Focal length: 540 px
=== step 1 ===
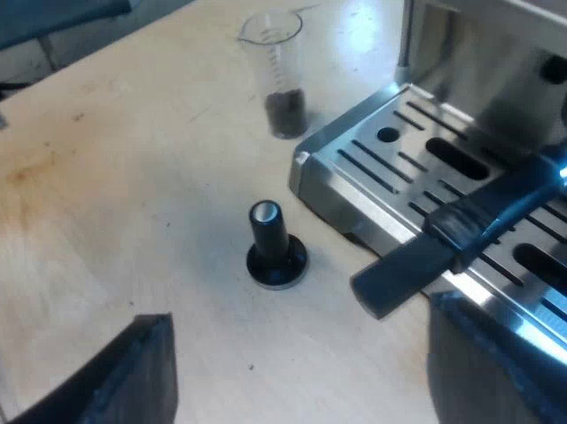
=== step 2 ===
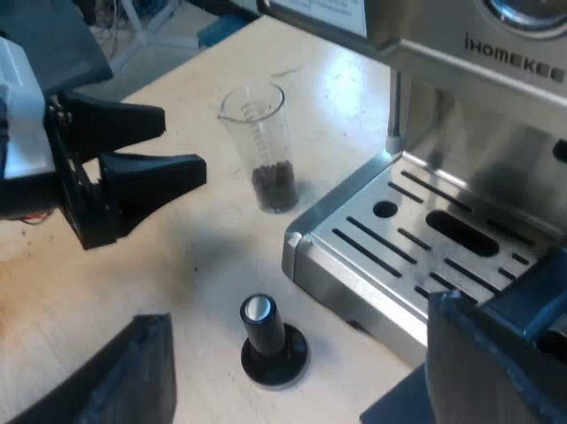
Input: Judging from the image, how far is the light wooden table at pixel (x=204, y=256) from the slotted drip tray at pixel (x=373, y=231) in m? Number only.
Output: 0.164
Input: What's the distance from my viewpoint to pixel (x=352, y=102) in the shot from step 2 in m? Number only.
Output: 0.597
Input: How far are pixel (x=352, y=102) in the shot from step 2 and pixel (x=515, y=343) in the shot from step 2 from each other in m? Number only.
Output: 0.531
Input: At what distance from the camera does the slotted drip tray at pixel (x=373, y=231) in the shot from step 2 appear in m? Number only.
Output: 0.400
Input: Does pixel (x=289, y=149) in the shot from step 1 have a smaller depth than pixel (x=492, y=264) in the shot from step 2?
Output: No
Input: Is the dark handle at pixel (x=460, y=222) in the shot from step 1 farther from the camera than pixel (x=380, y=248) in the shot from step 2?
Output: No
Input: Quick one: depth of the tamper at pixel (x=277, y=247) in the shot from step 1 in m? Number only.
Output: 0.413
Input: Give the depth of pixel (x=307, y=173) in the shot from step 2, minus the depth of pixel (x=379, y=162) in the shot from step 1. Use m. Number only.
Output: 0.107
